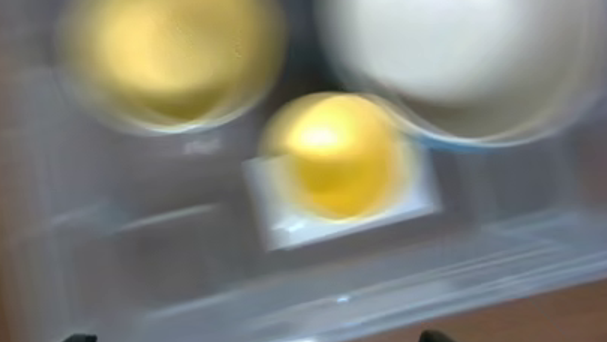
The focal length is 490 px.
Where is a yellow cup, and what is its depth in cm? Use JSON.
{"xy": [336, 141], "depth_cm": 35.1}
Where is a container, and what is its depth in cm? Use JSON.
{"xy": [140, 261], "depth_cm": 37.4}
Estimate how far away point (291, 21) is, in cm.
39.3
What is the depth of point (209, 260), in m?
0.376
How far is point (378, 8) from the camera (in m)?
0.352
